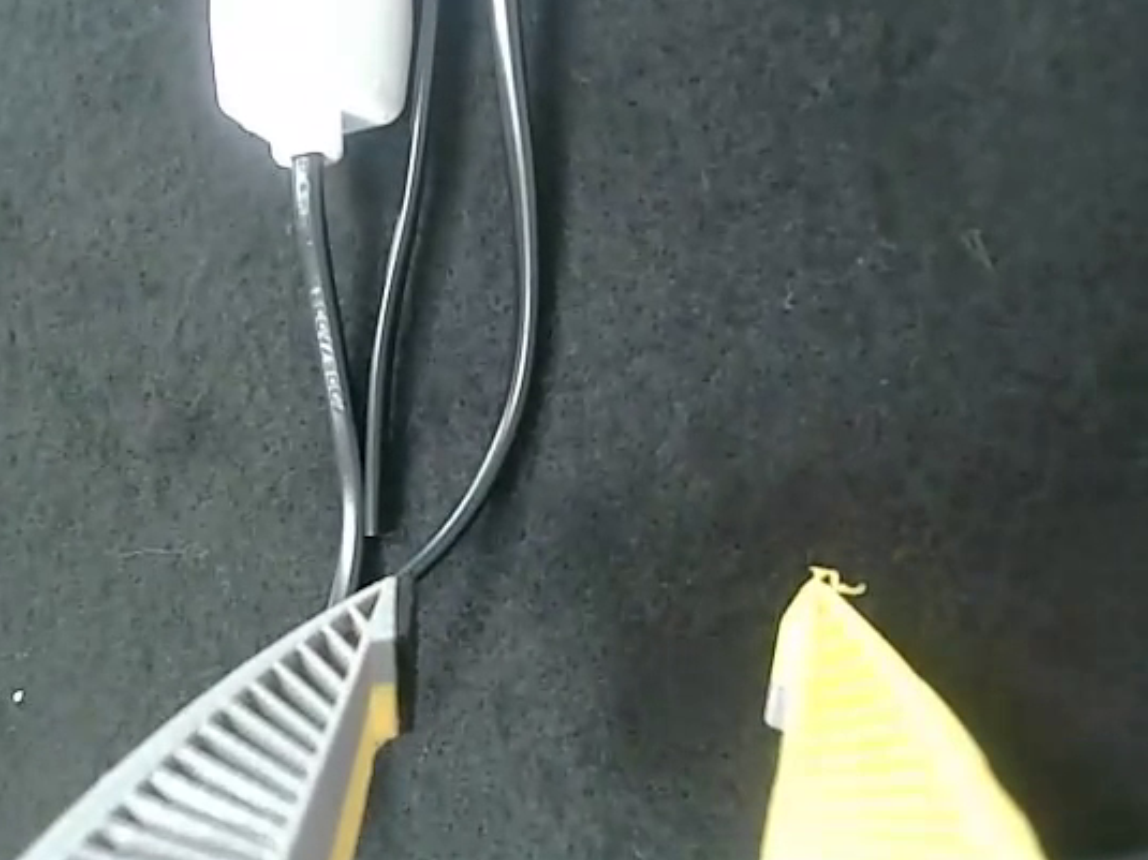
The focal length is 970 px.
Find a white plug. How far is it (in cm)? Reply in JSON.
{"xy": [310, 26], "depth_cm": 15.3}
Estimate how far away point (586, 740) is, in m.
0.142
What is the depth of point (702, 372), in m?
0.140
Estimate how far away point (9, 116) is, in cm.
20.5
